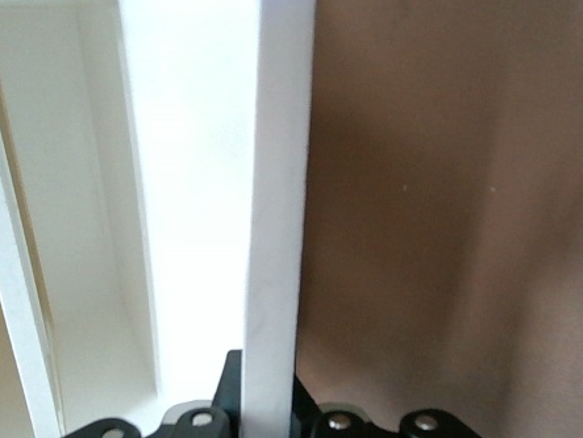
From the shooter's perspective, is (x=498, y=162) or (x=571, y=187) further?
(x=498, y=162)

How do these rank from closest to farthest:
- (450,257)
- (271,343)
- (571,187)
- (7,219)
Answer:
(271,343) < (571,187) < (450,257) < (7,219)

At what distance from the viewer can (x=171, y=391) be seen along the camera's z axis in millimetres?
306

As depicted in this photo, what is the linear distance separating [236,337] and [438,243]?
94 millimetres

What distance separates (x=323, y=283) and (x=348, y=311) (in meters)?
0.03

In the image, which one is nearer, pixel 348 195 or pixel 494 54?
pixel 494 54

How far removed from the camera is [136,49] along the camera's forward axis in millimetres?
239

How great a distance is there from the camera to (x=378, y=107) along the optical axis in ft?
0.71

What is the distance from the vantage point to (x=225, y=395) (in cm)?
13.6

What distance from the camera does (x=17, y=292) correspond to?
23.8 centimetres

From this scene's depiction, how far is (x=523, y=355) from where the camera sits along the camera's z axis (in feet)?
0.56

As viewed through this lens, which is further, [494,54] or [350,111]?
[350,111]

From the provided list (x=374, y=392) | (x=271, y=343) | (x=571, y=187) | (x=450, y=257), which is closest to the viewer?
(x=271, y=343)

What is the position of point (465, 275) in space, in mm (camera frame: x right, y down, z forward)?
(64, 21, 189)

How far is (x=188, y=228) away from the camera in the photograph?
0.783ft

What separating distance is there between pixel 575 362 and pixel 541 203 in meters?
0.05

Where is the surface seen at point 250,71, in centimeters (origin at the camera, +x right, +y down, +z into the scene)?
(-0.8, -2.9, 10.1)

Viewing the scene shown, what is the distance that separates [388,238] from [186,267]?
9.9 centimetres

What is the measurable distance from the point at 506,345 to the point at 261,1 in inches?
5.63

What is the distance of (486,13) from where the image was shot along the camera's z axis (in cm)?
16.0

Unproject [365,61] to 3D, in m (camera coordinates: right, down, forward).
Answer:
(0.032, -0.069, 0.220)

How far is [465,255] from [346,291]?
0.300 ft

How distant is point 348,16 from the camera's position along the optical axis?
225 millimetres
